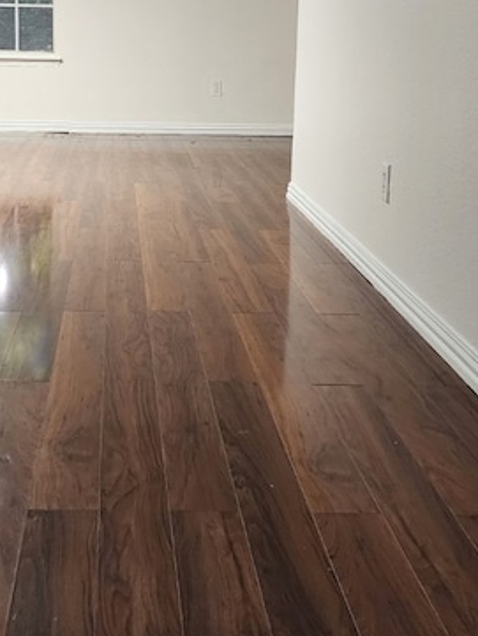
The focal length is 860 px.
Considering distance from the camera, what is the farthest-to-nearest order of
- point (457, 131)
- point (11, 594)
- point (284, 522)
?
1. point (457, 131)
2. point (284, 522)
3. point (11, 594)

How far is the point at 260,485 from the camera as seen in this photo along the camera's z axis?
1.66 m

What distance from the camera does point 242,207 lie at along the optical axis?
13.5 ft

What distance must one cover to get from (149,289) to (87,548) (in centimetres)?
142

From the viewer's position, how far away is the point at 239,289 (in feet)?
9.27

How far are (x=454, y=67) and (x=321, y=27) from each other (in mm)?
1616

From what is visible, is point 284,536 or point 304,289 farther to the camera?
point 304,289

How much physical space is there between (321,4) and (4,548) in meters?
2.93

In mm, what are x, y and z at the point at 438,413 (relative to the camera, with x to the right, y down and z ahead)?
(429, 196, 2016)

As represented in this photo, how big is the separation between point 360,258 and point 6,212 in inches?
64.7

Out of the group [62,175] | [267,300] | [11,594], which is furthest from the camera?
[62,175]

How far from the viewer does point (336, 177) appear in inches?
139

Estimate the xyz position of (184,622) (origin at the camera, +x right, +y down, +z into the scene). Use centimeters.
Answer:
(-8, 42, 129)

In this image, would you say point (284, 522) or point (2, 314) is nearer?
point (284, 522)

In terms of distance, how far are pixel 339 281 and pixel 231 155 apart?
9.55 feet

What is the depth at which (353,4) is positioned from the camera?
3158 mm

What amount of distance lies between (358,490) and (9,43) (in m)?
5.65

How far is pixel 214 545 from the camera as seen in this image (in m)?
1.47

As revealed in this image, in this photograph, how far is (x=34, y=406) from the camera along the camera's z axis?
192 cm

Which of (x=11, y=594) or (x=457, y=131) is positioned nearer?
(x=11, y=594)

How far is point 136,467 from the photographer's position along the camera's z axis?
5.54ft

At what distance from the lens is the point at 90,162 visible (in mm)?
5180

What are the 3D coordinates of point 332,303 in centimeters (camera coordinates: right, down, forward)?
(28, -5, 274)
